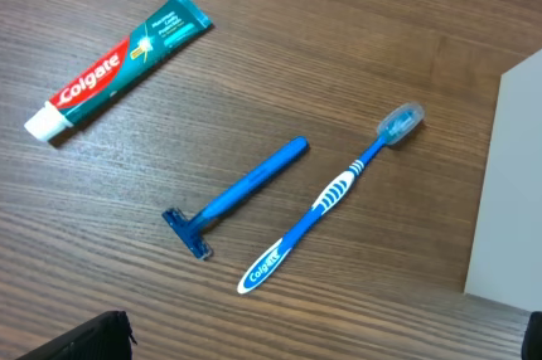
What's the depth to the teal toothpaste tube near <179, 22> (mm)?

Approx. 296 millimeters

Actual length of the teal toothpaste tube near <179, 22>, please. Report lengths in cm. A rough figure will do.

Approx. 14 centimeters

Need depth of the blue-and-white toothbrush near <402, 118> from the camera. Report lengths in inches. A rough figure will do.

Approx. 12 inches

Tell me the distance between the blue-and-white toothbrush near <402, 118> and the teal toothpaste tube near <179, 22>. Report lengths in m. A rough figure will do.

Approx. 0.18 meters

